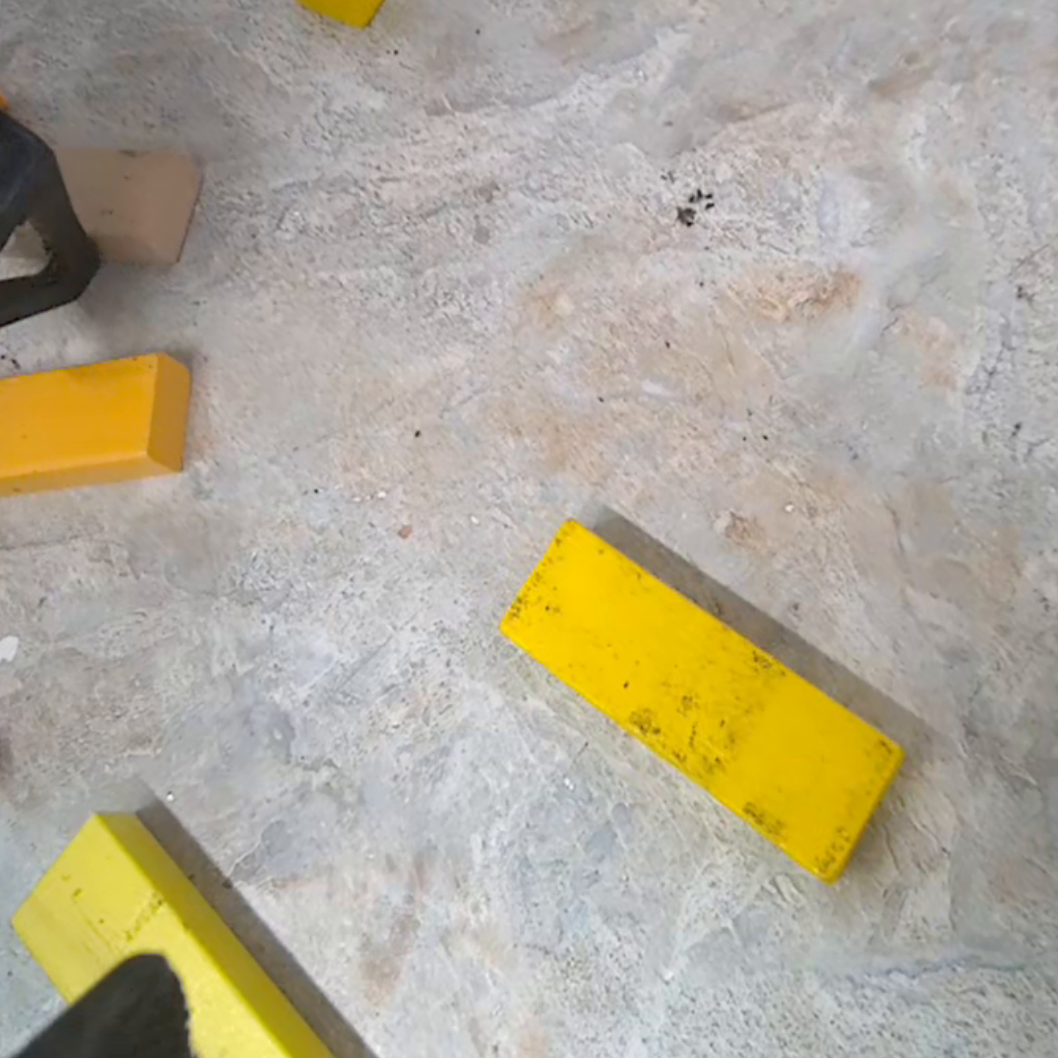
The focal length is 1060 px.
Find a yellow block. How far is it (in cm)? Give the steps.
Location: (667, 670)
Endpoints: (528, 582), (868, 817)
Size in the image = sqrt((868 - 528)**2 + (817 - 582)**2) = 413 px
Real size ~ 9.0 cm
Distance = focal length * real size / size in the image = 1060 * 9.0 / 413 = 23.1 cm
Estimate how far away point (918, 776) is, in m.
0.23
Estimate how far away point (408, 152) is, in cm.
32.2
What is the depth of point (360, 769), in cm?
26.1
